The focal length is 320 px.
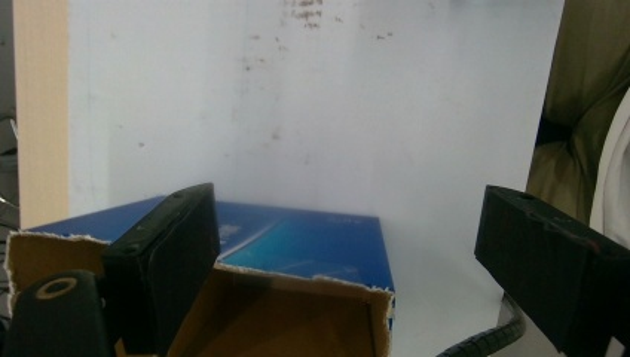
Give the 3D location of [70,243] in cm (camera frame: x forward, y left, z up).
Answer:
(25.2, 19.3, -5.1)

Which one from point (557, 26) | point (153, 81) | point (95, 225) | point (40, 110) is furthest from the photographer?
point (40, 110)

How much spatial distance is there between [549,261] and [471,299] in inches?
12.16

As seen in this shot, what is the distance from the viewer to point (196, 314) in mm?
269

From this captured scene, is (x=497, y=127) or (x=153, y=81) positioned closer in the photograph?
(x=497, y=127)

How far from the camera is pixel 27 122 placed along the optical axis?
1.250ft

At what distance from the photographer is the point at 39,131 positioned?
0.380 metres

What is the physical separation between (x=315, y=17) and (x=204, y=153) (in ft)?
0.605

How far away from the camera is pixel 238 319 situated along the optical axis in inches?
11.78

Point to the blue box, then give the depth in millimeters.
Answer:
(297, 252), 221 millimeters

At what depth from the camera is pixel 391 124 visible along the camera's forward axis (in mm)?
325

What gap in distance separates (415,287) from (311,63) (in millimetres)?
259

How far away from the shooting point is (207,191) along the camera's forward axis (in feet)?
0.308

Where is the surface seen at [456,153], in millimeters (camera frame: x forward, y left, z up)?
(321, -141, 25)

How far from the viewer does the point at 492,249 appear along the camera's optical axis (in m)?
0.093

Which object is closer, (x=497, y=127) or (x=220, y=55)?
(x=497, y=127)

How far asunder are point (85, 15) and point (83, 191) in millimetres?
197

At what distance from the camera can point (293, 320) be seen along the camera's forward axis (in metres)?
0.303
